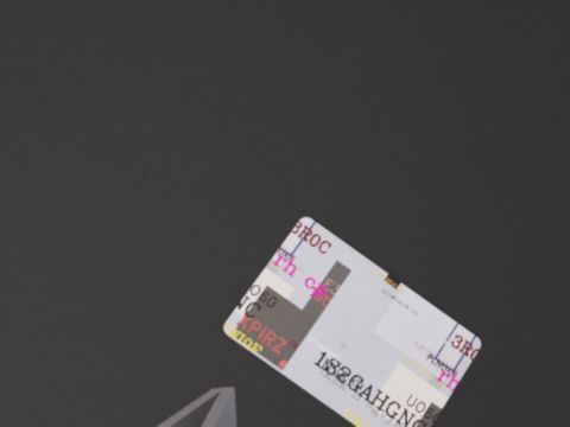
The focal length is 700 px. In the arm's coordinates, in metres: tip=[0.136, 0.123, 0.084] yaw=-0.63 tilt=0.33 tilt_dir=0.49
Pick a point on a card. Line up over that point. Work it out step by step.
Card: at (352, 332)
Going straight down, the gripper lands at: (323, 367)
Error right in the image ≈ 0.011 m
Error up in the image ≈ 0.013 m
Image right, in the arm's axes = (cos(yaw), sin(yaw)) = (cos(-0.63), sin(-0.63)) = (0.808, -0.589)
Image up, in the arm's axes = (-sin(yaw), cos(yaw)) = (0.589, 0.808)
Move = error right × image right + error up × image up = 0.011 × (0.808, -0.589) + 0.013 × (0.589, 0.808) = (0.017, 0.004) m
Target = tip + move = (0.136, 0.123) + (0.017, 0.004) = (0.153, 0.127) m
Distance to move = √(0.017² + 0.004²) = 0.017 m
Lined up before moving (within 0.02 m)? 0.017 < 0.02, so yes
